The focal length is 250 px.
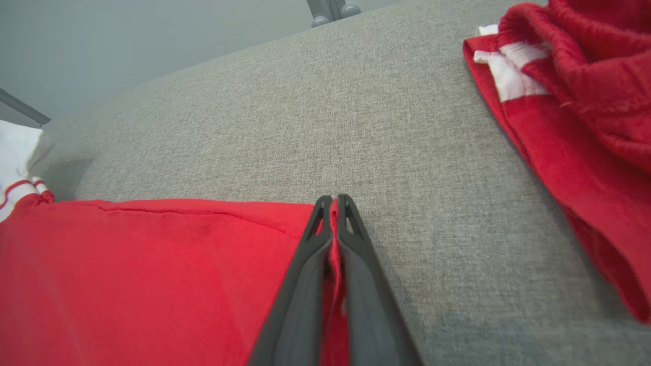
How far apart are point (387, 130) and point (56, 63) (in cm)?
84.6

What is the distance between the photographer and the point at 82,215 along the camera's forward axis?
0.174 metres

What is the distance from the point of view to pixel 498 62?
4.81 inches

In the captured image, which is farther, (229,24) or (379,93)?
(229,24)

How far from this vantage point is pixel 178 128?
0.207m

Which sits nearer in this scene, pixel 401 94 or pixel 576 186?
pixel 576 186

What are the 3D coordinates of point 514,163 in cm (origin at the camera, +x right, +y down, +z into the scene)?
(8.5, -0.8, 11.0)

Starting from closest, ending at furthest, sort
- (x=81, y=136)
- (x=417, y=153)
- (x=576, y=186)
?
(x=576, y=186)
(x=417, y=153)
(x=81, y=136)

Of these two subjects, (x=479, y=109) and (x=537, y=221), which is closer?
(x=537, y=221)

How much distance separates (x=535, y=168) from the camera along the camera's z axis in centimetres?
10.1

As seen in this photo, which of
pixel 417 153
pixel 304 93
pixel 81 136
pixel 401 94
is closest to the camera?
pixel 417 153

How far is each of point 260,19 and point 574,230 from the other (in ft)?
1.855

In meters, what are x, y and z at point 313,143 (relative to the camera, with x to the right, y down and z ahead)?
(-0.007, -0.023, 0.151)

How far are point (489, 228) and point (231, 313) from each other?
0.116m

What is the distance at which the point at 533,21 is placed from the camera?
106 mm

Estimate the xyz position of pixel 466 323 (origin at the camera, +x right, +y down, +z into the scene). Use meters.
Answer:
(0.051, 0.052, 0.090)

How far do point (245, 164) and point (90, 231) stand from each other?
118mm

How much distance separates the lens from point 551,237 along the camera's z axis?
93mm

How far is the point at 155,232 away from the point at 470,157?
0.582 ft

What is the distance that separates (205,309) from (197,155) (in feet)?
0.352

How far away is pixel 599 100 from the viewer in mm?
78

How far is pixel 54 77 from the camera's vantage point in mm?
600

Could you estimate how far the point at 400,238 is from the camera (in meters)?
0.110
